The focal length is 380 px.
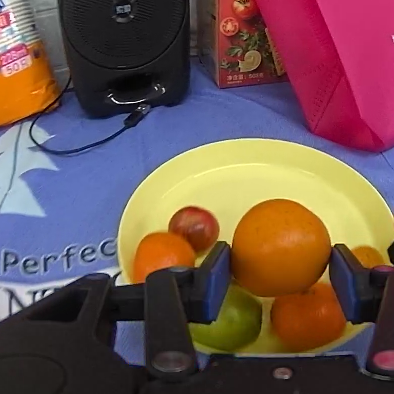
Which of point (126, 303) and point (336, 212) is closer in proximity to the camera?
point (126, 303)

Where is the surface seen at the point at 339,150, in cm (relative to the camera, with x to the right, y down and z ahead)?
(12.5, -4.1, 31.4)

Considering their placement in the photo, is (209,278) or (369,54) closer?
(209,278)

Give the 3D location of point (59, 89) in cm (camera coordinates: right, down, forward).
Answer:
(-15.9, -11.4, 39.4)

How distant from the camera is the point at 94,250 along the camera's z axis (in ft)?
0.826

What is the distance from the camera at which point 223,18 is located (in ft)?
1.147

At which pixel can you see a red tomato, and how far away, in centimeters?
(194,228), 22.6 centimeters

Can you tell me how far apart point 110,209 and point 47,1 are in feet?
0.947

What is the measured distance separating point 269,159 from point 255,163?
12 millimetres

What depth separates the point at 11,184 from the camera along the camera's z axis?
302mm

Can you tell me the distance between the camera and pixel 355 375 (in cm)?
5.6

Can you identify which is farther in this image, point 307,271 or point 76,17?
point 76,17

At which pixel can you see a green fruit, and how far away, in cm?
[228,319], 17.8 cm

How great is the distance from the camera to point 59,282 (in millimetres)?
234

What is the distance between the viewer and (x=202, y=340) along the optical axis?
0.596 ft

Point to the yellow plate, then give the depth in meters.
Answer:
(267, 170), 0.298 meters

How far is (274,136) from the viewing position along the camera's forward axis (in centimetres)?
32.7

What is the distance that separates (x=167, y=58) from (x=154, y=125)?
6.6 centimetres

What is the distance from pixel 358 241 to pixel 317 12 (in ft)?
0.590

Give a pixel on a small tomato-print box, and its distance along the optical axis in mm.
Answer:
(240,29), 359 mm

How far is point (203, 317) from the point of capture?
4.16 inches
